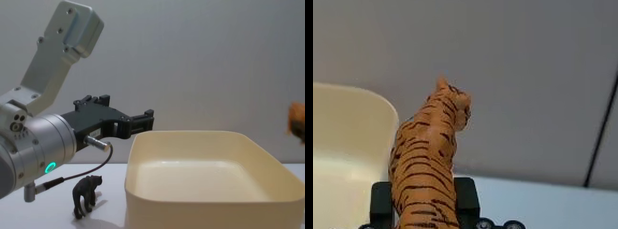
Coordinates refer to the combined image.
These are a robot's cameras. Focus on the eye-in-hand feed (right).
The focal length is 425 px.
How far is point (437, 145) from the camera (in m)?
0.17
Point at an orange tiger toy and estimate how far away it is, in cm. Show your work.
Position in the image: (430, 159)
Endpoints: (389, 178), (454, 182)
Apparent span = √((454 - 389)² + (182 - 178)²) = 65 px
Physical span ≈ 2.5 cm
Depth = focal length × physical span / apparent span = 425 × 2.5 / 65 = 16.3 cm
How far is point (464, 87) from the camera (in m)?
0.36
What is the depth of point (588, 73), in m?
0.33
